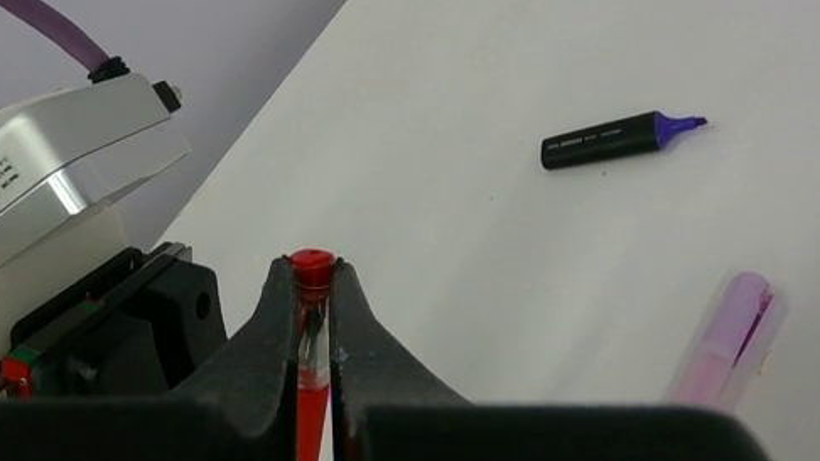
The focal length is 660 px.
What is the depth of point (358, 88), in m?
0.630
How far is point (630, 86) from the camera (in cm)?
44.0
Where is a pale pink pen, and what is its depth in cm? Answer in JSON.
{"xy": [731, 348], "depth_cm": 30.2}
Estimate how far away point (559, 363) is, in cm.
36.5
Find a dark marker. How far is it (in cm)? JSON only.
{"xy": [645, 132], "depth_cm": 39.6}
